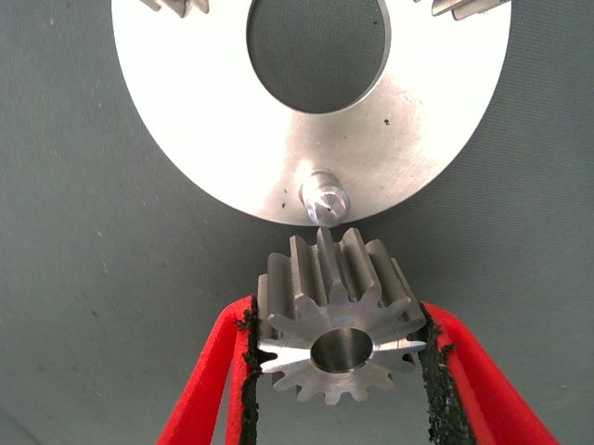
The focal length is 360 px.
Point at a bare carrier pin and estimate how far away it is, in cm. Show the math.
Position in the image: (324, 196)
Edges: (306, 209), (342, 187)
Size in the image = sqrt((342 - 306)**2 + (209 - 187)**2) = 42 px
Real size ~ 1.4 cm
Depth = focal length * real size / size in the image = 360 * 1.4 / 42 = 12.0 cm
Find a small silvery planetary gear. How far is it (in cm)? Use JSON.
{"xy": [339, 345], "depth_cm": 9.1}
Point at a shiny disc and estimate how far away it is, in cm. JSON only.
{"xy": [203, 120], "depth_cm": 12.8}
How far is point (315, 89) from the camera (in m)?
0.134
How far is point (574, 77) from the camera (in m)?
0.142
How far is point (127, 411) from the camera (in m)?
0.173
